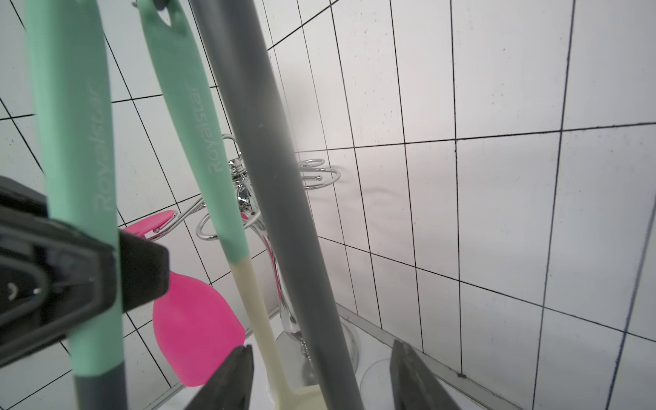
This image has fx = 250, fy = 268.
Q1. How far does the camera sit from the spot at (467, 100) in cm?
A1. Around 24 cm

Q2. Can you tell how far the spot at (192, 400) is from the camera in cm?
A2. Around 7 cm

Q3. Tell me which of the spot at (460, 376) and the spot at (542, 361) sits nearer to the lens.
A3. The spot at (542, 361)

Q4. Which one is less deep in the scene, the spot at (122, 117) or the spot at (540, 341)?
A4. The spot at (540, 341)

